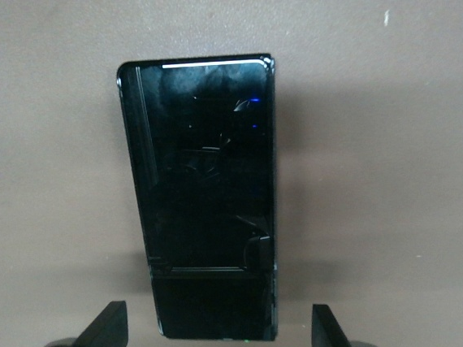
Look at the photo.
left/right + up/down from the tool axis to the phone near (198,114)
[m] Tell me briefly.
0.009 metres left and 0.098 metres up.

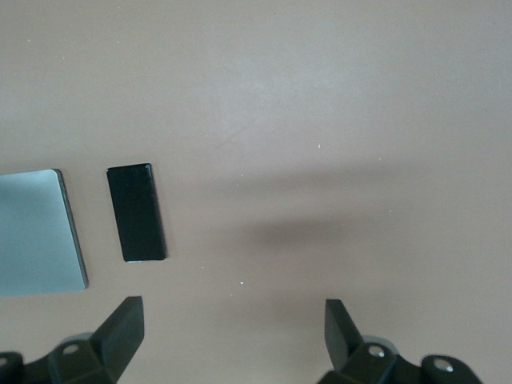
left/right + up/down from the tool axis to the phone near (130,182)
[m] Tell me briefly.
0.186 metres left and 0.040 metres up.

